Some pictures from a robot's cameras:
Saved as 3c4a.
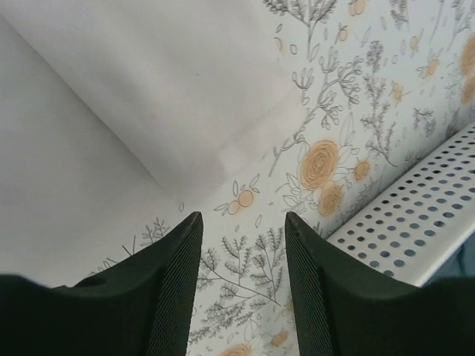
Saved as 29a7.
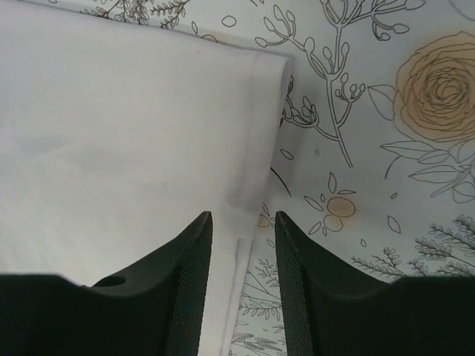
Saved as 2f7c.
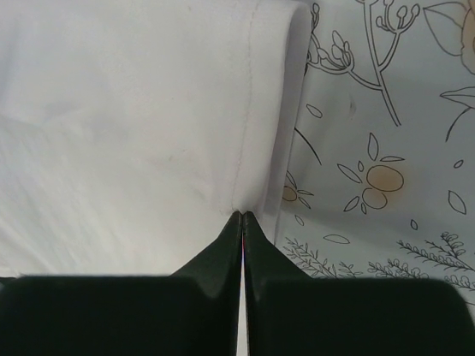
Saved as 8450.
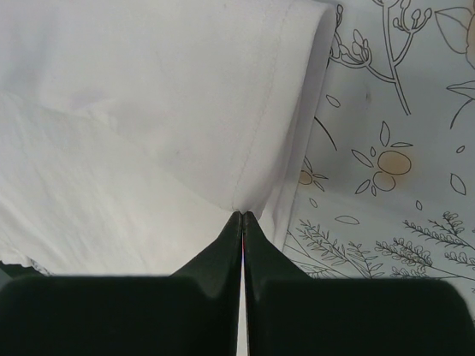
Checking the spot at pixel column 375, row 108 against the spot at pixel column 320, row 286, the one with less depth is the spot at pixel column 320, row 286.
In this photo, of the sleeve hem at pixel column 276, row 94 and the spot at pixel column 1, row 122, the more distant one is the spot at pixel column 1, row 122.
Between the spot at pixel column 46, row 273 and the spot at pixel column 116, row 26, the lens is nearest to the spot at pixel column 116, row 26.
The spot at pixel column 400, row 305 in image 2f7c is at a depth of 32 millimetres.
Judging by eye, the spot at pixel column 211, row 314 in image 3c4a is 245 millimetres from the camera.
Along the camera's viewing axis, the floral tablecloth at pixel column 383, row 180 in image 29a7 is 142 millimetres out.
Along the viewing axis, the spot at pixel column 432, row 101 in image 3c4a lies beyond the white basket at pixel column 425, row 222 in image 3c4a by 53 millimetres.
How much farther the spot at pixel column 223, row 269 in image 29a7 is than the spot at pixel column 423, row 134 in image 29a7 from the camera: 77 millimetres.
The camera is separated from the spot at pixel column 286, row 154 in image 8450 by 155 millimetres.
